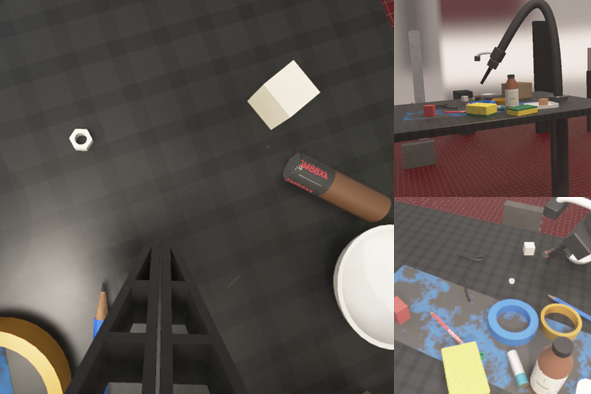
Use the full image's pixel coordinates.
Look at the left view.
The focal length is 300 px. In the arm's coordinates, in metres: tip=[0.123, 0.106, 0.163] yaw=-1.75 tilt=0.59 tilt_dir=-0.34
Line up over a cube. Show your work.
Cube: pixel (283, 95)
Where the gripper would land: (146, 239)
Offset right in the image ≈ 0.085 m
Offset up in the image ≈ 0.096 m
Image right, in the arm's axes = (cos(yaw), sin(yaw)) = (cos(-1.75), sin(-1.75)) = (-0.178, -0.984)
Image up, in the arm's axes = (-sin(yaw), cos(yaw)) = (0.984, -0.178)
Move = offset right × image right + offset up × image up = 0.085 × (-0.178, -0.984) + 0.096 × (0.984, -0.178) = (0.079, -0.101) m
New position = tip + move = (0.123, 0.106) + (0.079, -0.101) = (0.202, 0.005) m
Distance to move = √(0.079² + (-0.101)²) = 0.128 m
Already lined up (within 0.02 m)? 0.128 ≥ 0.02, so no
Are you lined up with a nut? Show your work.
Nut: pixel (79, 134)
Where the gripper would land: (146, 239)
Offset right in the image ≈ -0.047 m
Offset up in the image ≈ 0.070 m
Image right, in the arm's axes = (cos(yaw), sin(yaw)) = (cos(-1.75), sin(-1.75)) = (-0.178, -0.984)
Image up, in the arm's axes = (-sin(yaw), cos(yaw)) = (0.984, -0.178)
Move = offset right × image right + offset up × image up = -0.047 × (-0.178, -0.984) + 0.070 × (0.984, -0.178) = (0.077, 0.034) m
New position = tip + move = (0.123, 0.106) + (0.077, 0.034) = (0.200, 0.140) m
Distance to move = √(0.077² + 0.034²) = 0.084 m
Lined up (within 0.02 m)? 0.084 ≥ 0.02, so no
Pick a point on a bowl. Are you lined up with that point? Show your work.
Bowl: pixel (383, 286)
Where the gripper would land: (146, 239)
Offset right in the image ≈ 0.171 m
Offset up in the image ≈ -0.030 m
Image right, in the arm's axes = (cos(yaw), sin(yaw)) = (cos(-1.75), sin(-1.75)) = (-0.178, -0.984)
Image up, in the arm's axes = (-sin(yaw), cos(yaw)) = (0.984, -0.178)
Move = offset right × image right + offset up × image up = 0.171 × (-0.178, -0.984) + (-0.030) × (0.984, -0.178) = (-0.060, -0.163) m
New position = tip + move = (0.123, 0.106) + (-0.060, -0.163) = (0.063, -0.057) m
Distance to move = √((-0.060)² + (-0.163)²) = 0.174 m
Lined up (within 0.02 m)? 0.174 ≥ 0.02, so no
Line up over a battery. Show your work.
Battery: pixel (336, 187)
Where the gripper would land: (146, 239)
Offset right in the image ≈ 0.125 m
Offset up in the image ≈ 0.038 m
Image right, in the arm's axes = (cos(yaw), sin(yaw)) = (cos(-1.75), sin(-1.75)) = (-0.178, -0.984)
Image up, in the arm's axes = (-sin(yaw), cos(yaw)) = (0.984, -0.178)
Move = offset right × image right + offset up × image up = 0.125 × (-0.178, -0.984) + 0.038 × (0.984, -0.178) = (0.015, -0.130) m
New position = tip + move = (0.123, 0.106) + (0.015, -0.130) = (0.138, -0.024) m
Distance to move = √(0.015² + (-0.130)²) = 0.131 m
Already lined up (within 0.02 m)? 0.131 ≥ 0.02, so no
